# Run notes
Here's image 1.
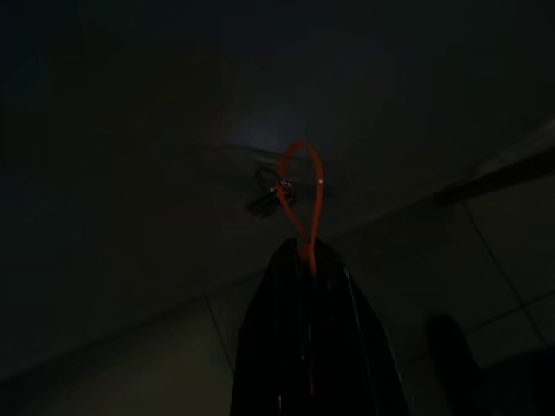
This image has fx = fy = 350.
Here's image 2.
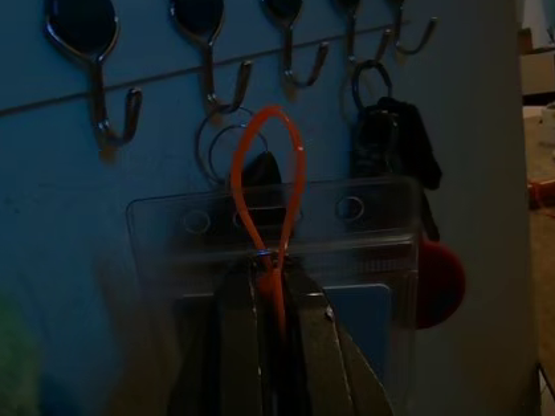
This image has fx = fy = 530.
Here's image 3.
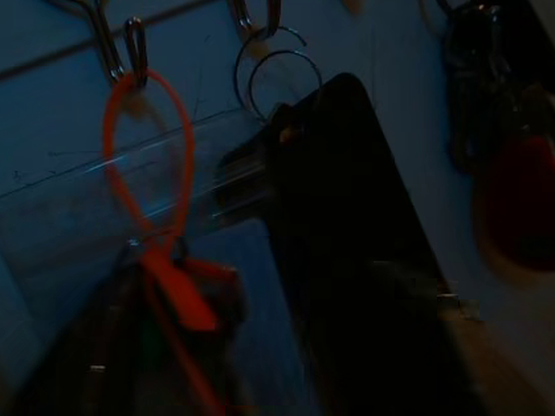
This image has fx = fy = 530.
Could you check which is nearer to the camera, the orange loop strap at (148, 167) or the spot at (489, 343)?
the spot at (489, 343)

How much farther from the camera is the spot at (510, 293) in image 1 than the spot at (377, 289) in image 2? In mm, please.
562 millimetres

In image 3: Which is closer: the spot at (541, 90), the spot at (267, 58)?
the spot at (267, 58)

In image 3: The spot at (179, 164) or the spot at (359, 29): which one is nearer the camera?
the spot at (179, 164)

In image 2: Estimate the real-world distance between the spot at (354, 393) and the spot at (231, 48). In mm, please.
133 millimetres

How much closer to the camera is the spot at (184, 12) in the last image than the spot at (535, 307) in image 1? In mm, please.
549 millimetres

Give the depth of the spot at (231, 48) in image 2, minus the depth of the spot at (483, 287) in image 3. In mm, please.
-38 millimetres

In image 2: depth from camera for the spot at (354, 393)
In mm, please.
77 millimetres

